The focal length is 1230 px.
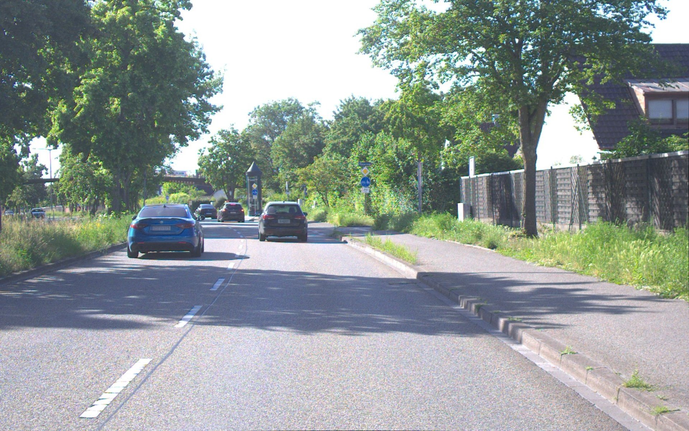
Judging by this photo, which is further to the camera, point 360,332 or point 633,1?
point 633,1

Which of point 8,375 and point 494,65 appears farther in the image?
point 494,65

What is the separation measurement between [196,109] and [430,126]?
19150 millimetres

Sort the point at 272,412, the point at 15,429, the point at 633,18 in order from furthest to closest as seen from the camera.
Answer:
the point at 633,18, the point at 272,412, the point at 15,429

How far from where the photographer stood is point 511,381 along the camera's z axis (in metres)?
10.4

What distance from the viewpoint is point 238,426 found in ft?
27.4

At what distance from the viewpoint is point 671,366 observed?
10.1 meters

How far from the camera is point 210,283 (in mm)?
22259

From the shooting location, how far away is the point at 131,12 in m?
56.6

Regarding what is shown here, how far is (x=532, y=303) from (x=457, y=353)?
4.38 metres

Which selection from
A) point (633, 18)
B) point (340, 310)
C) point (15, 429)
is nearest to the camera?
point (15, 429)

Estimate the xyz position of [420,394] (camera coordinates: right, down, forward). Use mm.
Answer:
(620, 1438, 9708)

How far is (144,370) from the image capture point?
10962mm

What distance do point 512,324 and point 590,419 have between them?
5470mm

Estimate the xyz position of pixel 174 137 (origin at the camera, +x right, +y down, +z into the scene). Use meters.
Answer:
(-10.44, -4.55, 76.46)

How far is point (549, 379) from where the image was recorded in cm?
1060

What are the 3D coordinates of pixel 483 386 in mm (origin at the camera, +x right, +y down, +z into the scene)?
(1173, 1439, 10178)

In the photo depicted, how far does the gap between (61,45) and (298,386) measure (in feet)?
58.1

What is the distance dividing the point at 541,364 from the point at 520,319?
9.51 ft

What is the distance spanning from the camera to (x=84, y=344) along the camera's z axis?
1292cm

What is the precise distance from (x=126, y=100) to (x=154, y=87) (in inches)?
214

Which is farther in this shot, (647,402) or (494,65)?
(494,65)

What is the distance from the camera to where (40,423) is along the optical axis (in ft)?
27.6
